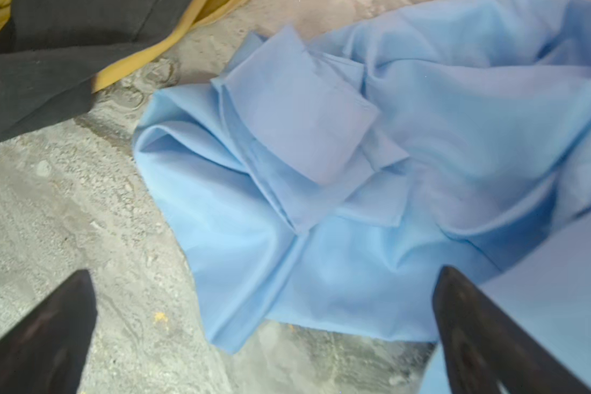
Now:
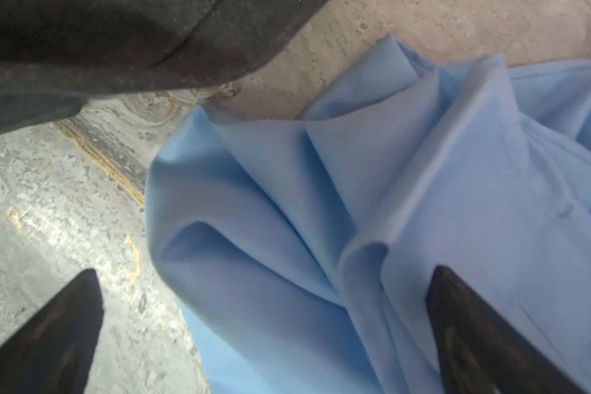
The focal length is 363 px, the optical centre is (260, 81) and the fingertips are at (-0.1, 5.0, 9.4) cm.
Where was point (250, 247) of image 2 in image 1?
[187, 141]
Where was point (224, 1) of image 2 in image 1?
[150, 15]
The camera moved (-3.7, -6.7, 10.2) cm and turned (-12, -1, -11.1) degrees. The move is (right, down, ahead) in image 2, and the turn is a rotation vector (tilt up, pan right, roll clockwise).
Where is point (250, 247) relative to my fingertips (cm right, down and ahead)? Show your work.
In image 1: (187, 141)
Lens distortion: small
With the camera's turn undone = (187, 141) rotated by (12, 1, 11.1) degrees = (191, 50)
Shift in y = 50 - 247 = -197 px
Pixels from centre = 50 - 81 = -31 px
Depth = (focal length × move down - pixels from centre × move ahead) / shift = (363 × (-6.7) - (-31) × 10.2) / (-197) = (-2432.1 - (-316.2)) / (-197) = -2115.9 / (-197) = 10.7 cm
Right of the camera ≈ -0.3 cm
Down from the camera ≈ 4.6 cm
Offset = (right, down, depth) - fingertips = (-0.3, 4.6, 10.7) - (-0.1, 5.0, 9.4) = (-0.2, -0.4, 1.3) cm
If I closed now, would that point be between the fingertips? maybe
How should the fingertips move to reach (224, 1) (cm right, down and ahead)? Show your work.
In image 1: (150, 15)
Lens distortion: small
With the camera's turn undone = (150, 15) rotated by (12, 1, 11.1) degrees = (173, -88)
Shift in y = -88 - 1 = -89 px
Pixels from centre = -88 - 81 = -169 px
Depth = (focal length × move down - pixels from centre × move ahead) / shift = (363 × (-6.7) - (-169) × 10.2) / (-89) = (-2432.1 - (-1723.8)) / (-89) = -708.3 / (-89) = 8.0 cm
Right of the camera ≈ -0.8 cm
Down from the camera ≈ -1.6 cm
Offset = (right, down, depth) - fingertips = (-0.8, -1.6, 8.0) - (-0.1, 5.0, 9.4) = (-0.7, -6.6, -1.4) cm
If I closed now, would that point be between the fingertips? no
